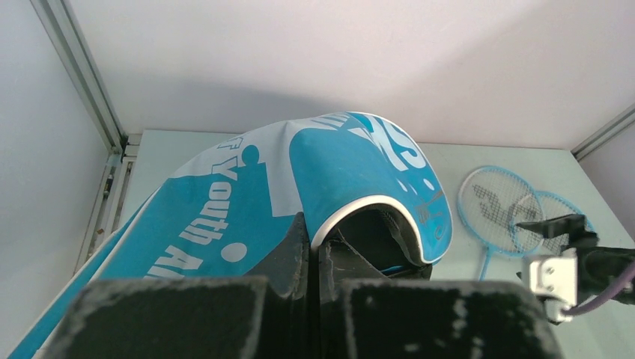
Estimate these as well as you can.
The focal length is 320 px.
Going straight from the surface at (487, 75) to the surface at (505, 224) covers 32.2 cm.
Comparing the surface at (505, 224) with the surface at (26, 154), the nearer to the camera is the surface at (26, 154).
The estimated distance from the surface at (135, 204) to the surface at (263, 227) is 51.7 cm.
